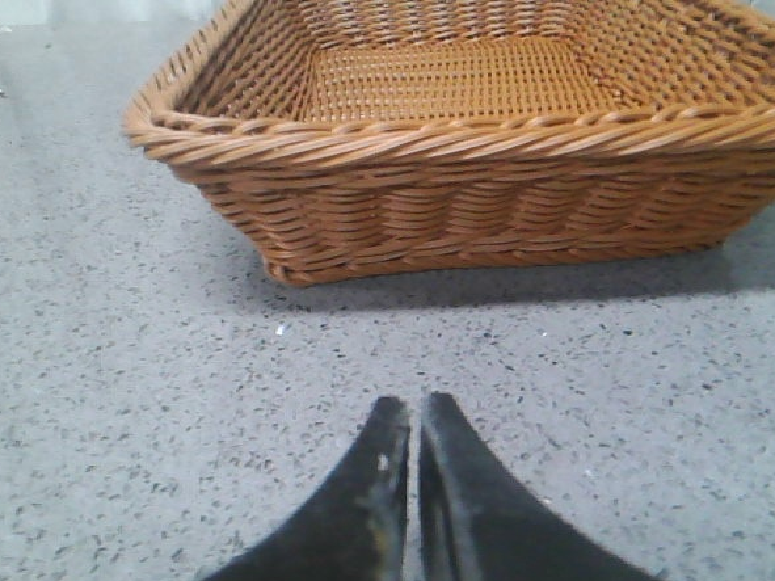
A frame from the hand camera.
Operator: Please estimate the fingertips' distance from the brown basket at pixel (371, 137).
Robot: 9.5 cm
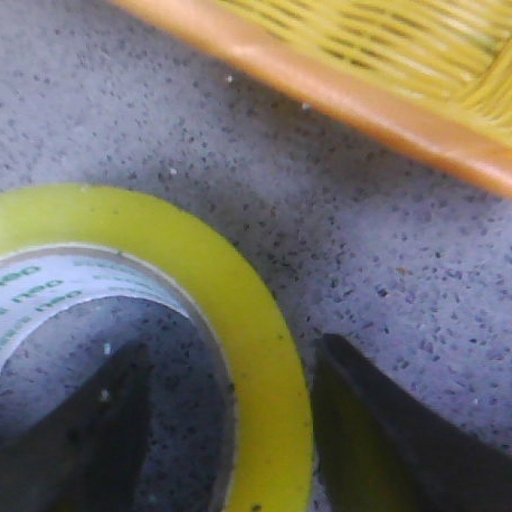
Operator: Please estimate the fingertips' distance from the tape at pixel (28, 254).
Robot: 5.3 cm
